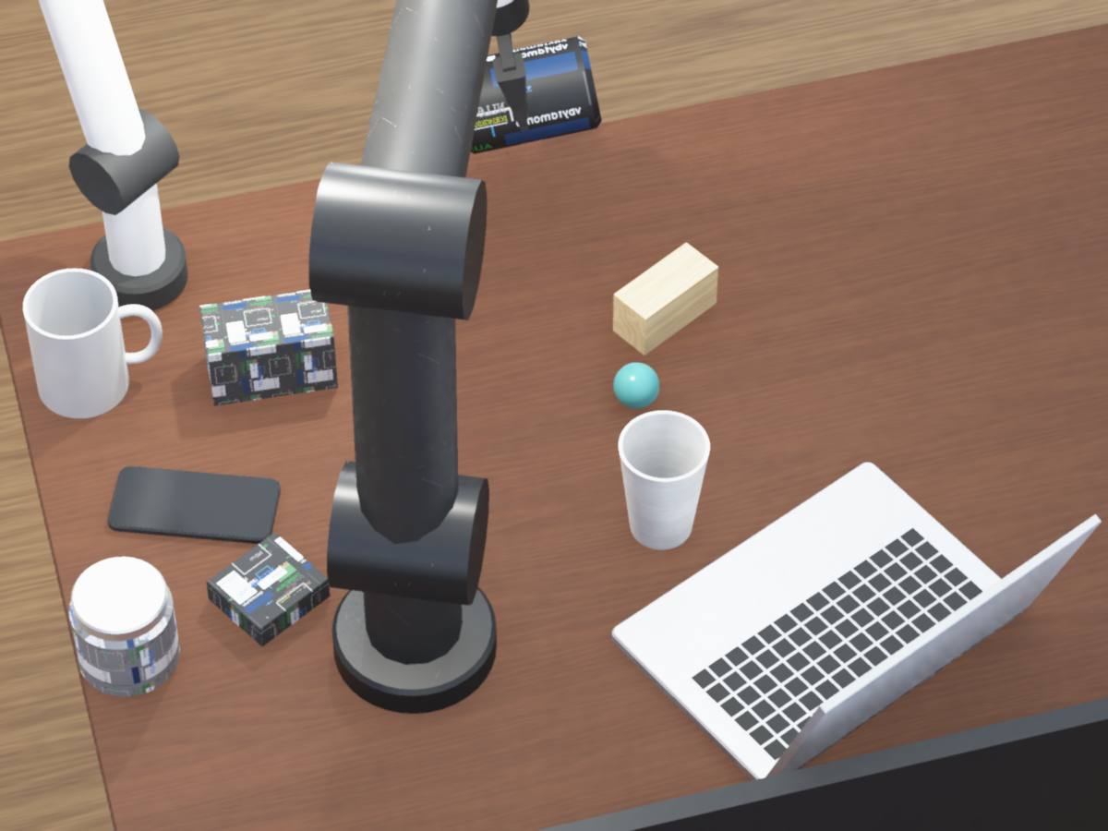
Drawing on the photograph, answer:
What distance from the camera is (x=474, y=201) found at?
2556 mm

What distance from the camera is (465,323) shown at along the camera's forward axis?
322.5cm

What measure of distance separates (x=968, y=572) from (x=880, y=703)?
193mm

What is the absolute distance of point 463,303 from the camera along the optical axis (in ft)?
8.43

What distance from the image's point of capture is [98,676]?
2929 millimetres

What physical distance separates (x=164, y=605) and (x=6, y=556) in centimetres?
112.8

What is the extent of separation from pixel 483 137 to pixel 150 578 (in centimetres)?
56.2

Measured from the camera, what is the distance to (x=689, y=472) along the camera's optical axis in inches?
119.68

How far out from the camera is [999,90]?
3.42 meters

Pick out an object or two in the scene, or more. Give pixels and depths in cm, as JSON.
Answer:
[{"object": "cup", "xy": [662, 475], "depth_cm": 306.1}, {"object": "phone", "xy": [194, 504], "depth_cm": 307.5}]

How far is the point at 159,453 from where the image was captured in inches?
122.97

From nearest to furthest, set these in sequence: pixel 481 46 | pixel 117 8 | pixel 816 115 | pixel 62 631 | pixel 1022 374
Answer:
pixel 481 46
pixel 1022 374
pixel 816 115
pixel 62 631
pixel 117 8

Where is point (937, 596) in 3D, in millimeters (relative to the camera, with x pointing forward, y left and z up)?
(3004, -341, -160)

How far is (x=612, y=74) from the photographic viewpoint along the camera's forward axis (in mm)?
4494

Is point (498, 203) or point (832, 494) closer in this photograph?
point (832, 494)

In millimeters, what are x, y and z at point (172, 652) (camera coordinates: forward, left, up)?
(2940, 332, -206)

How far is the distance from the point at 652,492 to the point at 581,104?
1.364ft

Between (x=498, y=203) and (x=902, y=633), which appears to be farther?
(x=498, y=203)
